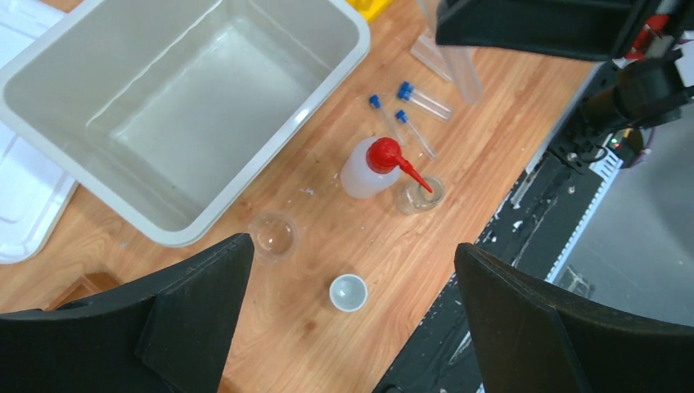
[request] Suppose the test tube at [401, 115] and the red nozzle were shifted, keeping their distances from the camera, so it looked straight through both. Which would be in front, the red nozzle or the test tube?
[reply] The red nozzle
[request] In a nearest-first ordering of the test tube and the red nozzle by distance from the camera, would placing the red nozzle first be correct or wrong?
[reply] Correct
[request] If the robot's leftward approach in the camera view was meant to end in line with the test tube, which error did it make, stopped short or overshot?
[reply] Overshot
